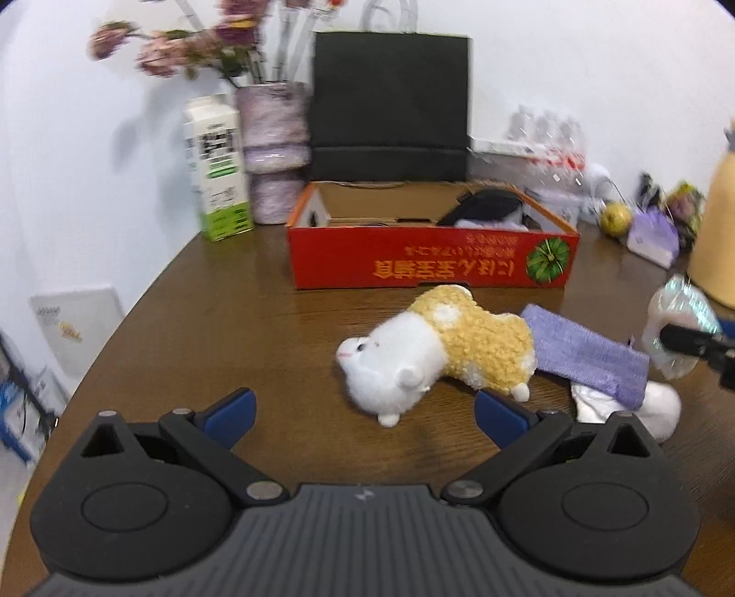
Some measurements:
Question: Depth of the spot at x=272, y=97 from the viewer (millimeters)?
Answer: roughly 435 millimeters

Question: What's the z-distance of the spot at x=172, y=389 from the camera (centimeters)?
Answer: roughly 23.9 centimeters

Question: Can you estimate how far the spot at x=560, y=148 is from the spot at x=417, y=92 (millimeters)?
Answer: roughly 341 millimeters

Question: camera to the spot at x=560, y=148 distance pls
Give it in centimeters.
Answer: roughly 57.0 centimeters

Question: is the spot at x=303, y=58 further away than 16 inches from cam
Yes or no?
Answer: yes

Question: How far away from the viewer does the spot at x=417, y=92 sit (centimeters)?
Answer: roughly 45.5 centimeters

